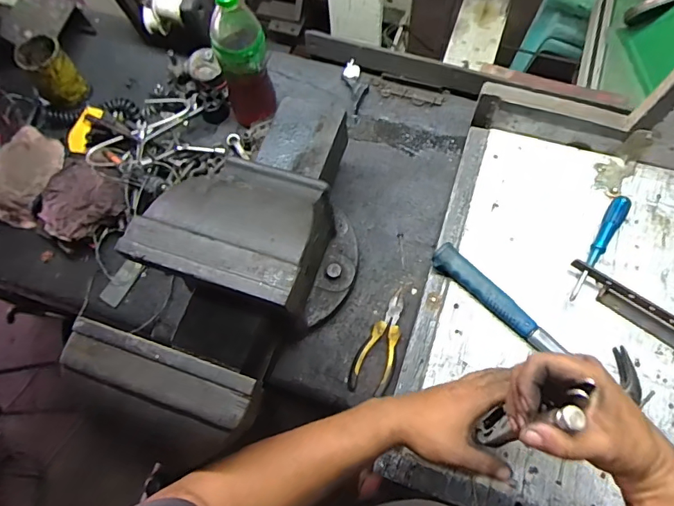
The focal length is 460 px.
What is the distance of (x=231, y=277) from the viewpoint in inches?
18.77

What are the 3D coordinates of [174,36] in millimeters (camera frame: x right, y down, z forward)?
(-312, -417, 894)

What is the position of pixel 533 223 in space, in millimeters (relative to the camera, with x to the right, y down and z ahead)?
(311, -47, 736)

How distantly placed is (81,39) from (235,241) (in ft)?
2.282

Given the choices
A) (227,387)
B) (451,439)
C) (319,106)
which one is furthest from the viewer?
(319,106)

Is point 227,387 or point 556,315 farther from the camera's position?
point 556,315

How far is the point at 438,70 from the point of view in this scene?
2.735ft

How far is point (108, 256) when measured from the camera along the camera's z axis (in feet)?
2.484

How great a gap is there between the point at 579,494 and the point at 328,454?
36.3 centimetres

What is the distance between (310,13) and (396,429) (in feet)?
3.340

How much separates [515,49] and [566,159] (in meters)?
0.986

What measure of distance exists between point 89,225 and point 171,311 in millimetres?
187

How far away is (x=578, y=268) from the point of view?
68.4 centimetres

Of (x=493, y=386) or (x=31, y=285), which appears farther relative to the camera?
(x=31, y=285)

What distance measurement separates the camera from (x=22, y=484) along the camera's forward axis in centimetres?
133.3

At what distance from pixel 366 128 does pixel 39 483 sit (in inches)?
54.19

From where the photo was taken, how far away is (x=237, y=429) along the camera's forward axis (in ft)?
1.434

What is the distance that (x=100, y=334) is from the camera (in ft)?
1.490

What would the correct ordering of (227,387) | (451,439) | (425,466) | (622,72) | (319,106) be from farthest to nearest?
1. (622,72)
2. (319,106)
3. (425,466)
4. (451,439)
5. (227,387)

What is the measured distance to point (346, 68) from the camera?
87.1cm

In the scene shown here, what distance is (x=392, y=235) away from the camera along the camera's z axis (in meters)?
0.776

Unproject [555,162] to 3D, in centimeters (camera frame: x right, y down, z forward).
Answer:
(36.1, -14.9, 76.8)

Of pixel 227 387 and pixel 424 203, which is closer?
pixel 227 387
